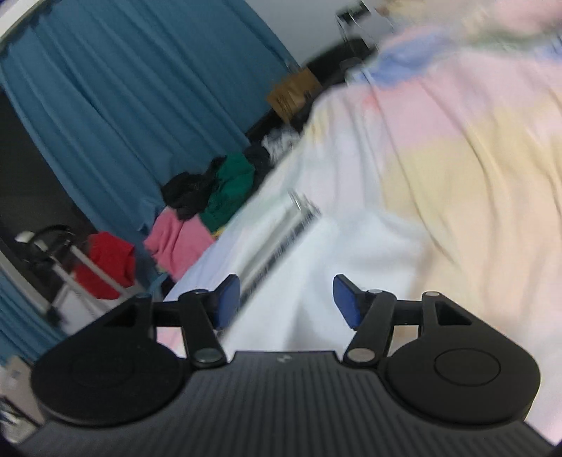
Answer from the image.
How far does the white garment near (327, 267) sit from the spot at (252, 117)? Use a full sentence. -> Taking depth into account, the spot at (252, 117) and the white garment near (327, 267) are 1.702 m apart.
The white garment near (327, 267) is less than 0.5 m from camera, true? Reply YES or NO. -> YES
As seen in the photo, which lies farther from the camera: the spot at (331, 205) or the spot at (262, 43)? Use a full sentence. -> In terms of distance to the camera, between the spot at (331, 205) and the spot at (262, 43) the larger belongs to the spot at (262, 43).
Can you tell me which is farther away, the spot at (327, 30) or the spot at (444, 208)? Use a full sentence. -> Looking at the spot at (327, 30) and the spot at (444, 208), the one further back is the spot at (327, 30).
